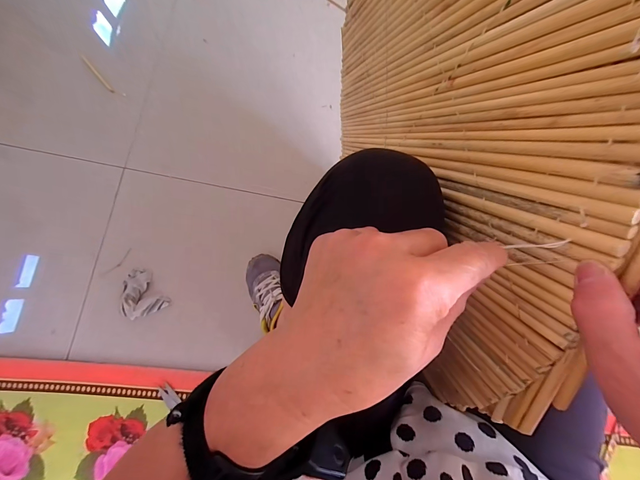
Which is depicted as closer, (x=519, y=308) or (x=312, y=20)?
(x=519, y=308)

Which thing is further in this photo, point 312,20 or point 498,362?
point 312,20

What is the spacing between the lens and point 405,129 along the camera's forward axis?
1.112ft

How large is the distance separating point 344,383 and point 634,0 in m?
0.202

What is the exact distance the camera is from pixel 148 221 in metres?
0.687

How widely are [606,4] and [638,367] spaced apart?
0.162 metres

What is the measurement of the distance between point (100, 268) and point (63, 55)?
1.155m

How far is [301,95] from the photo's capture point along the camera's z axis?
30.02 inches

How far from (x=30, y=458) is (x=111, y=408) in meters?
0.171

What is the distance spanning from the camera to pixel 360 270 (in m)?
0.132

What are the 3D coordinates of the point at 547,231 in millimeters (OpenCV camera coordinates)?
(134, -5, 175)

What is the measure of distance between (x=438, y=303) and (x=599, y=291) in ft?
0.282

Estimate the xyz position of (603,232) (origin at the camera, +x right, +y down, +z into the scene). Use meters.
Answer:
(0.140, -0.004, 0.147)

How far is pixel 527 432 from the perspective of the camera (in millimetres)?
219

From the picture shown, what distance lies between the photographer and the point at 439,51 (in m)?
0.258

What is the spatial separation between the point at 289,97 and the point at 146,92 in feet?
1.139

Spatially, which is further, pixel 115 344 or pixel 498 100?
pixel 115 344

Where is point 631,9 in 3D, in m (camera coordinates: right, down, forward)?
(0.132, -0.098, 0.126)

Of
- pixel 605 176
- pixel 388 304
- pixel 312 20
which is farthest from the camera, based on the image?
pixel 312 20

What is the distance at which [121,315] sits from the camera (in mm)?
654

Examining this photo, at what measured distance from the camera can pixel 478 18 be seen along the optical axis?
0.210 metres

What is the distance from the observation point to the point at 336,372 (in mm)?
130

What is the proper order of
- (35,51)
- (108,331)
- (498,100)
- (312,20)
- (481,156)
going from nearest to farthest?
(498,100) < (481,156) < (108,331) < (312,20) < (35,51)
